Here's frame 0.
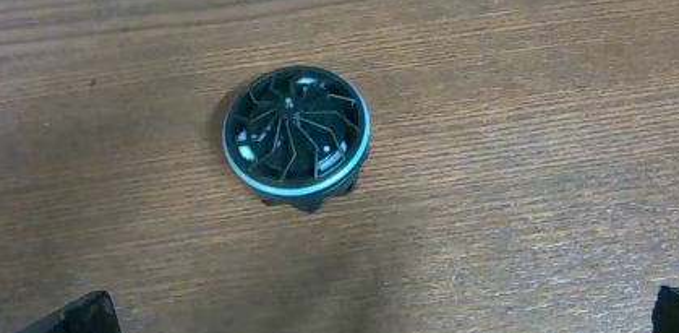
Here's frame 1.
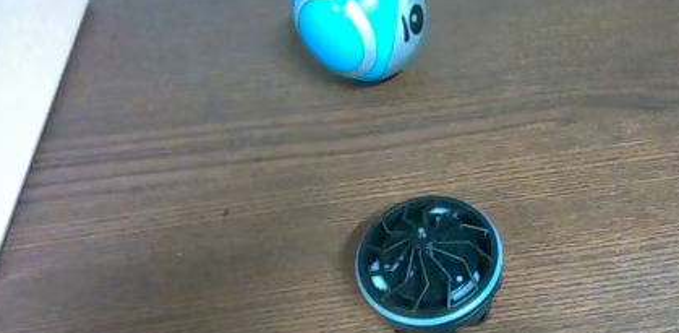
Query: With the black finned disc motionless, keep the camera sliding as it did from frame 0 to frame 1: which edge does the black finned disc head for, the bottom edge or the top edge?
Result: the bottom edge
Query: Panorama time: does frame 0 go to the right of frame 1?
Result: yes
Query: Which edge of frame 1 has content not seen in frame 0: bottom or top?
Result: top
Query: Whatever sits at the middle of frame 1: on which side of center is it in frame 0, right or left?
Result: left
